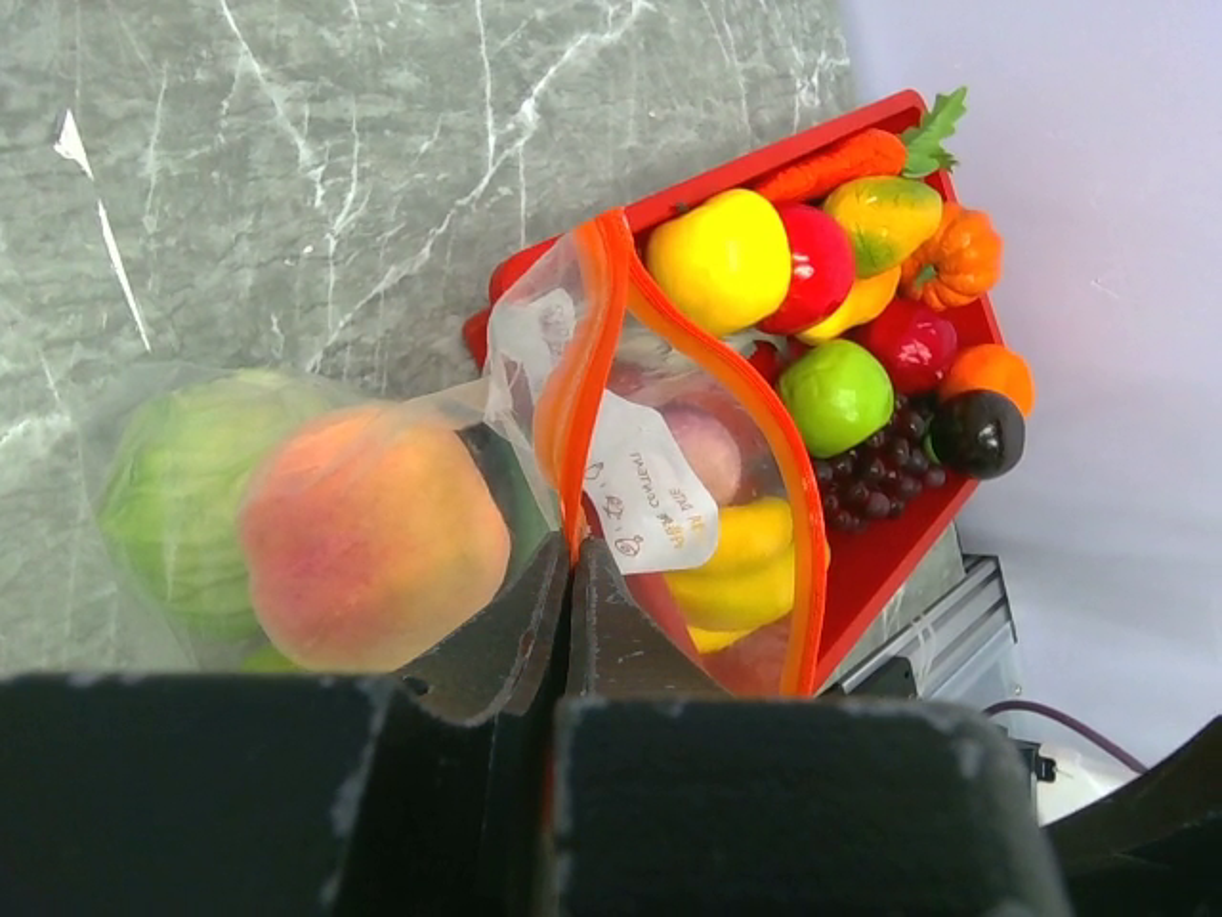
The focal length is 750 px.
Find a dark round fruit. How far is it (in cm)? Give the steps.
Pixel: (978, 430)
Edges: (933, 421), (1023, 444)
Apparent size = √((1023 - 933)² + (444 - 421)²) = 93 px
True size ≈ 6.3 cm
Depth = focal length × true size / apparent size = 750 × 6.3 / 93 = 50.8 cm
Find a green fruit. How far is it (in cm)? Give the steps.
Pixel: (837, 396)
Edges: (815, 350), (862, 439)
Apparent size = √((862 - 815)² + (439 - 350)²) = 101 px
True size ≈ 6.8 cm
Depth = focal length × true size / apparent size = 750 × 6.8 / 101 = 50.5 cm
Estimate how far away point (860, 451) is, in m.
0.537
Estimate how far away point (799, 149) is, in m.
0.468
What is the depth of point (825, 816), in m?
0.030
